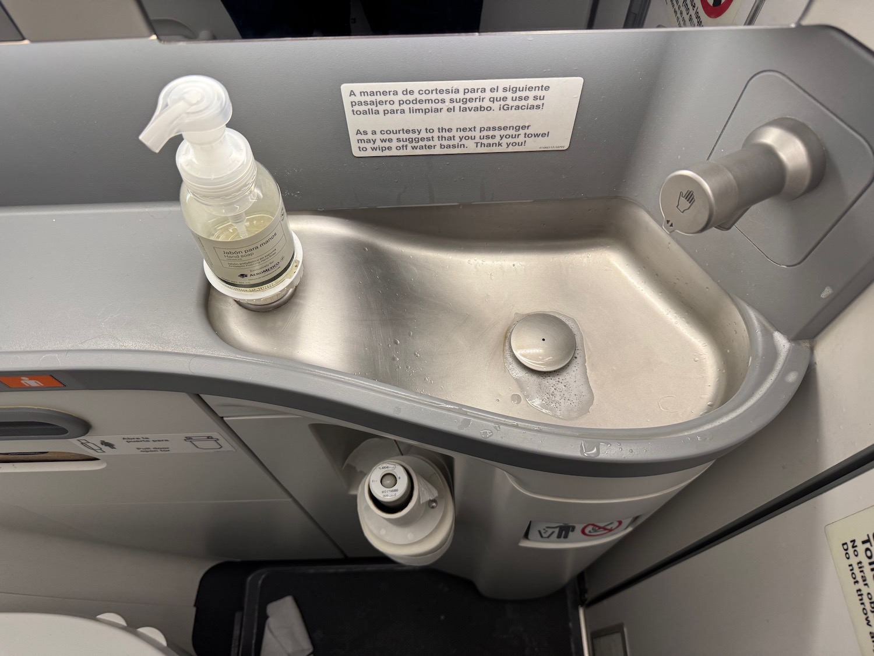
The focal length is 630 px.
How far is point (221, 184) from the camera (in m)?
0.326
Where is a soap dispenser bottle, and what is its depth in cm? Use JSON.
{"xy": [227, 196], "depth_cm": 33.3}
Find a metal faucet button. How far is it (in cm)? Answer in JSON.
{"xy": [744, 178], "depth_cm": 30.5}
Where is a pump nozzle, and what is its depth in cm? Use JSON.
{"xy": [203, 141], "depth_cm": 31.4}
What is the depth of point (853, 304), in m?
0.337
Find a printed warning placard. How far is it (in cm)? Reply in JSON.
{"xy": [461, 116], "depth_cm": 40.2}
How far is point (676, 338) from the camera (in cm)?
45.2
